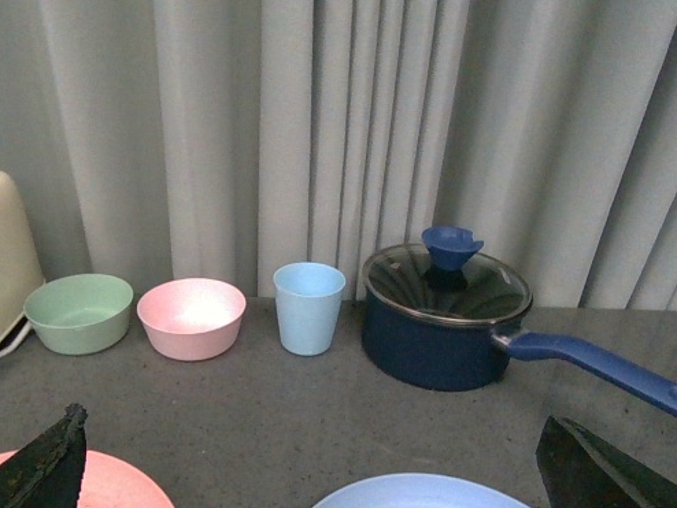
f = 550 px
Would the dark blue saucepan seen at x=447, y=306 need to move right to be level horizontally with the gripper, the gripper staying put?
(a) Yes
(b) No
(b) No
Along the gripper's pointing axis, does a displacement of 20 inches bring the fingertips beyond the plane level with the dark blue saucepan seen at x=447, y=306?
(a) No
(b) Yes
(b) Yes
